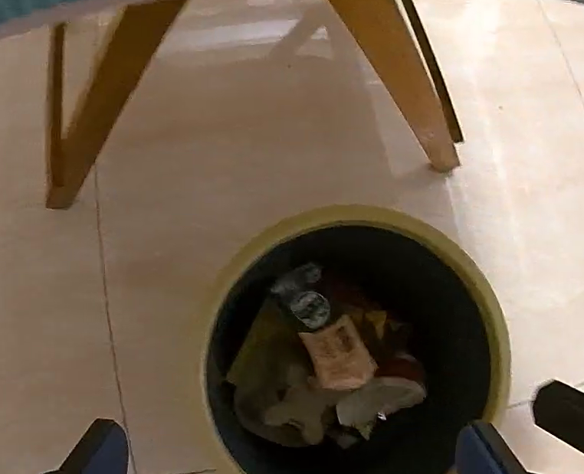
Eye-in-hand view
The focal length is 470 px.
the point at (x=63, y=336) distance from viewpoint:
21 inches
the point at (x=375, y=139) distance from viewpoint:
24 inches
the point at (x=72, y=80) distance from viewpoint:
23 inches
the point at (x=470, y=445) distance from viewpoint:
4 inches
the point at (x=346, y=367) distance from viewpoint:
15 inches
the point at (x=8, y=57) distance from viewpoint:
23 inches
